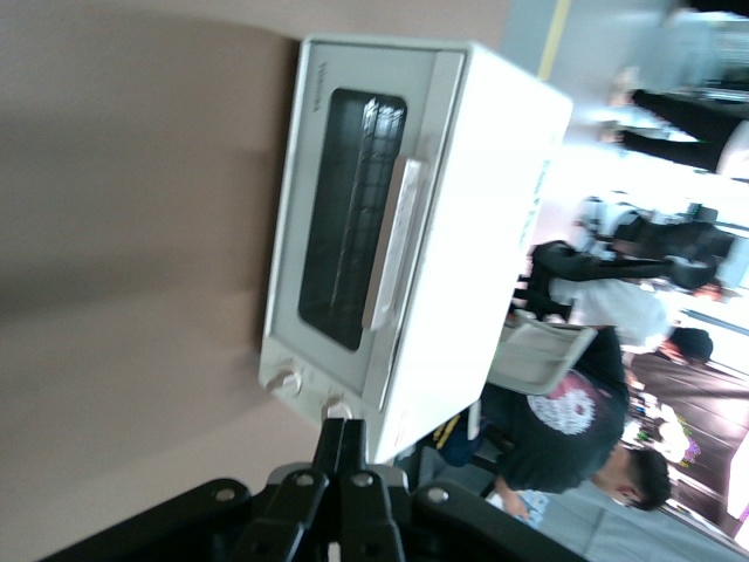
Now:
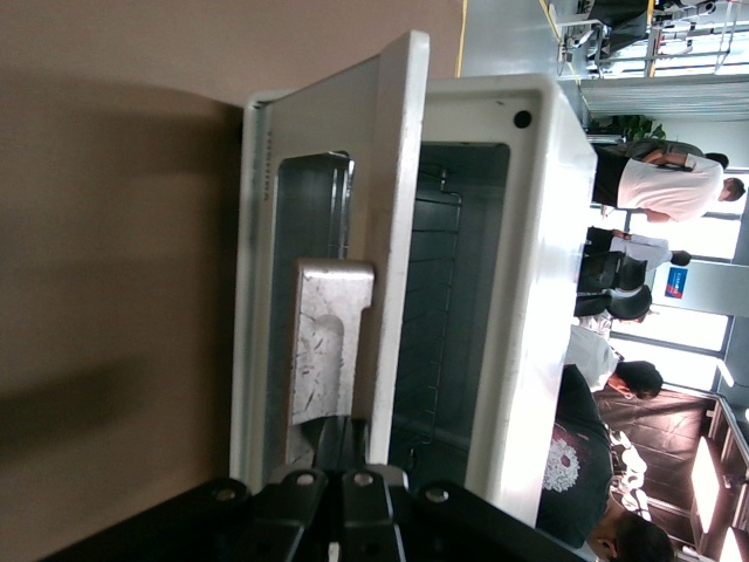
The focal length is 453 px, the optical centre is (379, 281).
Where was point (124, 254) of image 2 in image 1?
[219, 134]
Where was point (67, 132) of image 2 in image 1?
[193, 53]
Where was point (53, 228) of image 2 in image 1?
[181, 111]
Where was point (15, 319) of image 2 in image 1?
[159, 161]
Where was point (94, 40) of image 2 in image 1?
out of view
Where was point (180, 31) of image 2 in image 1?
out of view
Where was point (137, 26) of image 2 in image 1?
out of view
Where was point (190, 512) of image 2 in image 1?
on the gripper
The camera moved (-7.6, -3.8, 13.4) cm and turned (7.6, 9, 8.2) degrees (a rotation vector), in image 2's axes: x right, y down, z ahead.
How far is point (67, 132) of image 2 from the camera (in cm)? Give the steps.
Same point in image 1: (193, 53)
Lens distortion: small
With the camera's turn undone = (193, 53) rotated by (-7.6, -9, -8.2) degrees = (88, 142)
Parallax in x = 88 - 67 = 21 px
Pixels from centre = 88 - 379 = -291 px
Depth = (focal length * move right - pixels from centre * move ahead) / parallax = (453 * (-7.6) - (-291) * 13.4) / 21 = (-3442.8 - (-3899.4)) / 21 = 456.6 / 21 = 21.7 cm
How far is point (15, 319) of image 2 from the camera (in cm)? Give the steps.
Same point in image 1: (159, 161)
Lens distortion: small
With the camera's turn undone = (159, 161) rotated by (-7.6, -9, -8.2) degrees = (57, 255)
Parallax in y = 255 - 319 = -64 px
Pixels from centre = 255 - 281 = -26 px
Depth = (focal length * move down - pixels from centre * move ahead) / parallax = (453 * (-3.8) - (-26) * 13.4) / (-64) = (-1721.4 - (-348.4)) / (-64) = -1373 / (-64) = 21.5 cm
